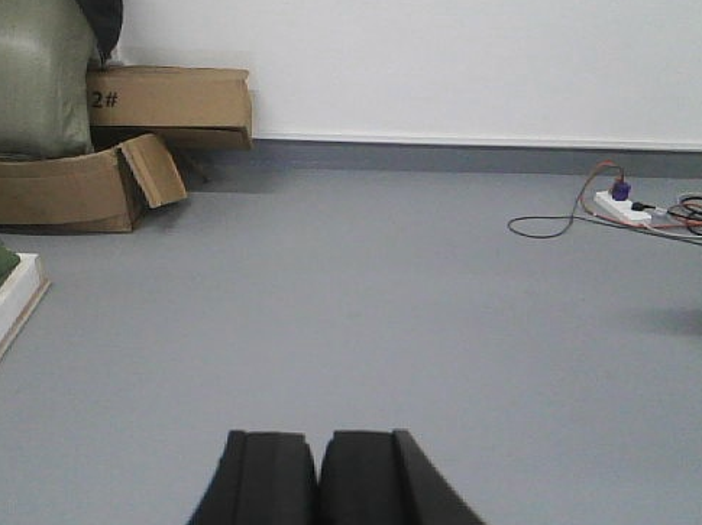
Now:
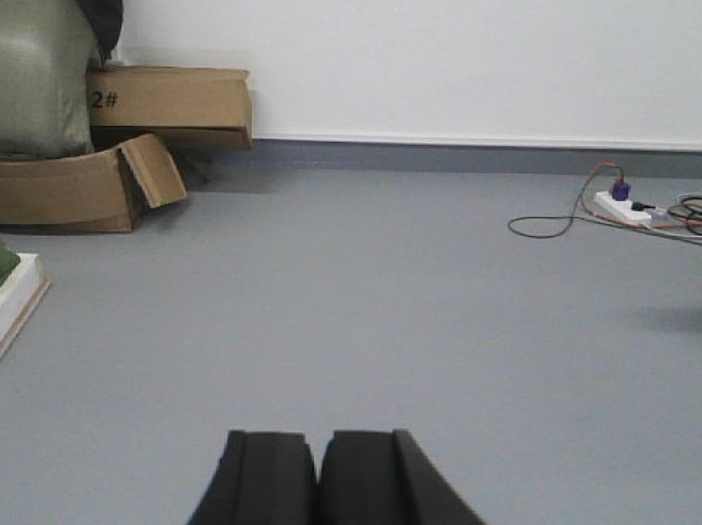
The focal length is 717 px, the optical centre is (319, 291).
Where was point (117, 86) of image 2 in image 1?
[118, 86]
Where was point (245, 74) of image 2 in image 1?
[245, 74]
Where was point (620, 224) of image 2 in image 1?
[620, 224]
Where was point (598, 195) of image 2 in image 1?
[598, 195]
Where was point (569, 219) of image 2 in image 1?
[569, 219]
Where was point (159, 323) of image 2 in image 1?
[159, 323]
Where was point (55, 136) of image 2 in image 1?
[55, 136]
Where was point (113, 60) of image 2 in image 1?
[113, 60]
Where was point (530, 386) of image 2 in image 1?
[530, 387]
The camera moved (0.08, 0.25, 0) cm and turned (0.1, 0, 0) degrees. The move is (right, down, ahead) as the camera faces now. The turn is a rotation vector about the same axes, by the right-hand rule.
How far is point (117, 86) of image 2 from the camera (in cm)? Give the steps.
Match in image 1: (118, 86)
Lens distortion: small
Corrected for the turn = (118, 86) rotated by (-0.1, 0, 0) degrees = (118, 87)
Shift in x = 118 - 117 = 1 px, too small to triangulate
Depth ~ 224.0 cm
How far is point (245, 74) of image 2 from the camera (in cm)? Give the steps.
Match in image 1: (245, 74)
Lens distortion: small
Corrected for the turn = (245, 74) rotated by (-0.1, 0, 0) degrees = (245, 75)
Shift in y = 75 - 74 = 1 px, too small to triangulate
Depth ~ 232.9 cm
